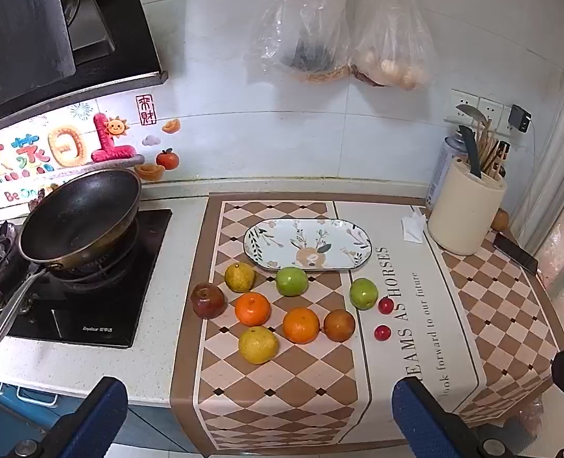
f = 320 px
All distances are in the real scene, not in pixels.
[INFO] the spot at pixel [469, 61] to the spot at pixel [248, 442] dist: 40.3 inches
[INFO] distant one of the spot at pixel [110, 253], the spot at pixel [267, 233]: the spot at pixel [267, 233]
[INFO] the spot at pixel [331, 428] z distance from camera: 20.5 inches
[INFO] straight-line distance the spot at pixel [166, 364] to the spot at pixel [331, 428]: 13.2 inches
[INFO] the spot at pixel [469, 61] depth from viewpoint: 24.2 inches
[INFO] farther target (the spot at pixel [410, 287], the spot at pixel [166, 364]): the spot at pixel [410, 287]
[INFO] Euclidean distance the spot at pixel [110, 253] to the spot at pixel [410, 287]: 24.9 inches
